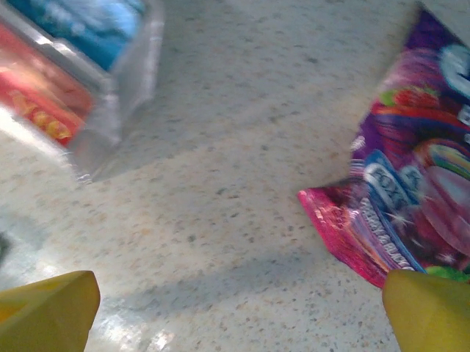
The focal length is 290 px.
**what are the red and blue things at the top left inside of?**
clear plastic packaging

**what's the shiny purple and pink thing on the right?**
a crinkled foil packet

**With depth held fixed, what translation aligns the gripper with the crinkled purple foil snack packet at [411, 169], in m?**
Move 0.084 m to the right and 0.015 m up.

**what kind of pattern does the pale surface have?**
small speckles

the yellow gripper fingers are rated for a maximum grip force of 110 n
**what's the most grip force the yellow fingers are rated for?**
they're rated for up to 110 n.

